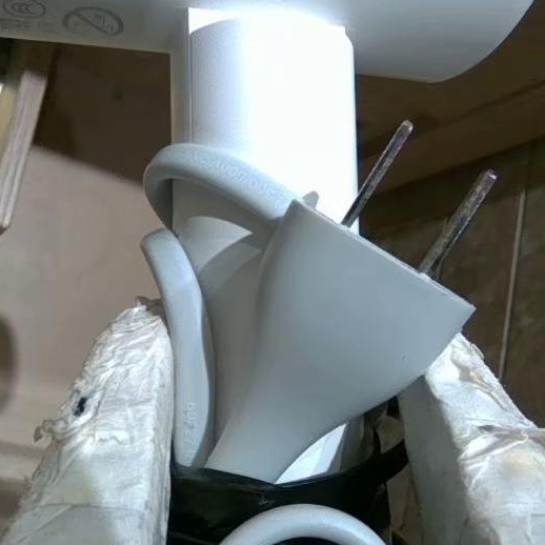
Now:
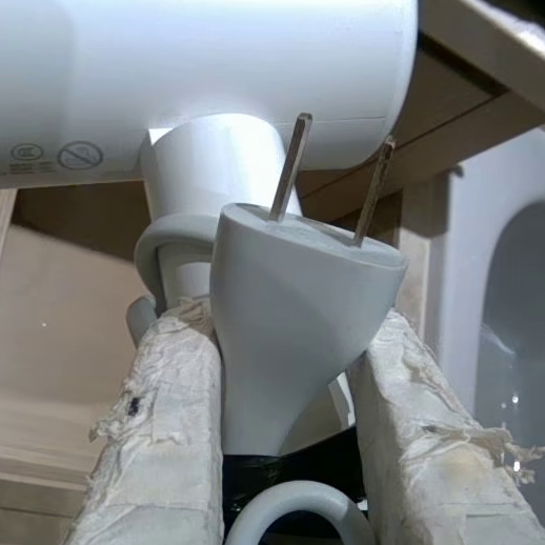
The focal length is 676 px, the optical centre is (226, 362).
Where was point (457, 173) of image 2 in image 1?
out of view
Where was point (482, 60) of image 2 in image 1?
out of view
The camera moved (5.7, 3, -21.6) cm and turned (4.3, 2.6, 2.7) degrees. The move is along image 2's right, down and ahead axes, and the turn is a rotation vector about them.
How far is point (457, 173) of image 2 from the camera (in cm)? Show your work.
In image 1: out of view, so can't triangulate
Estimated depth ≈ 76.2 cm
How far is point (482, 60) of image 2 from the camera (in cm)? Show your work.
In image 1: out of view, so can't triangulate
Estimated depth ≈ 48.7 cm
